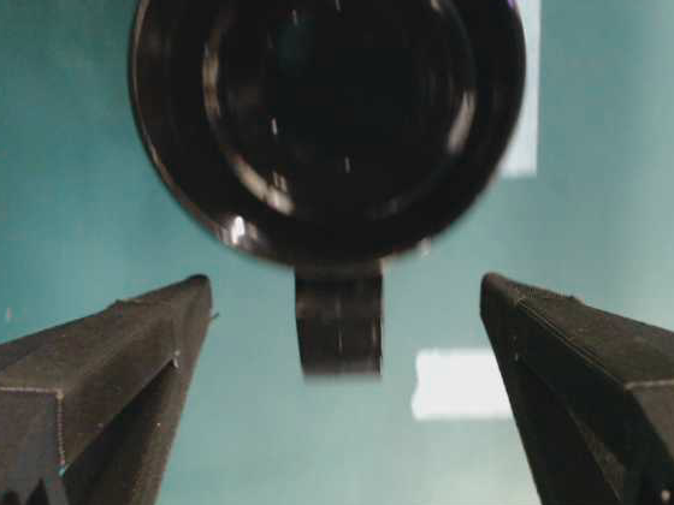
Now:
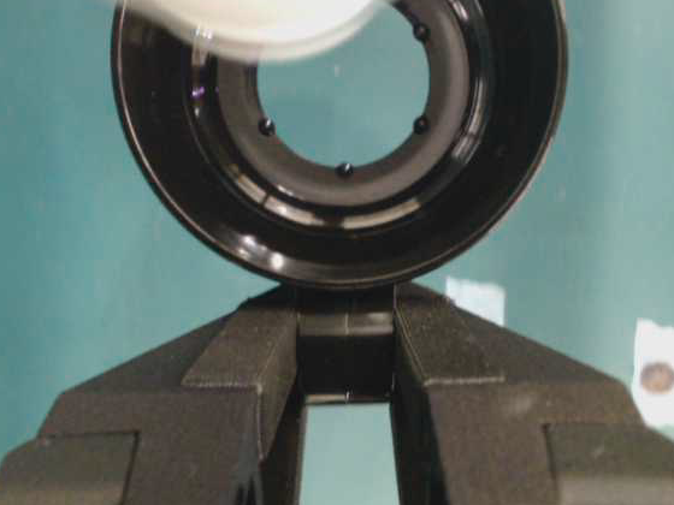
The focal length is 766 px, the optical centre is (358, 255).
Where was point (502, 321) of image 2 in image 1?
[538, 23]
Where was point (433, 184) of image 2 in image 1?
moved
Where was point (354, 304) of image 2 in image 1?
moved
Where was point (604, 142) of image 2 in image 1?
out of view
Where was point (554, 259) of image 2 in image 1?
out of view
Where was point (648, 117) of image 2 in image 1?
out of view
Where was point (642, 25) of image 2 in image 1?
out of view
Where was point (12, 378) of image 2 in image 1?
out of view
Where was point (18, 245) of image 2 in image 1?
out of view
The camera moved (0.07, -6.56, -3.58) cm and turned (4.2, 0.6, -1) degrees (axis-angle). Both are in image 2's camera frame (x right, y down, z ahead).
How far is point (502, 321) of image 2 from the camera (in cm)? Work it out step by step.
Same point in image 1: (538, 23)
Lens distortion: small
Corrected for the turn = (538, 23) rotated by (-4.2, -0.6, 1) degrees = (530, 87)
Disparity in y = 87 - 321 = -234 px
Pixels from centre = 87 - 255 = -168 px
Depth = (focal length * move down - pixels from centre * move ahead) / disparity = (766 * (-6.56) - (-168) * (-3.58)) / (-234) = (-5024.96 - 601.44) / (-234) = -5626.4 / (-234) = 24.0 cm
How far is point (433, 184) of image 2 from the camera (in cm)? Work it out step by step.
Same point in image 1: it moved, so can't triangulate
Estimated depth ≈ 14.1 cm
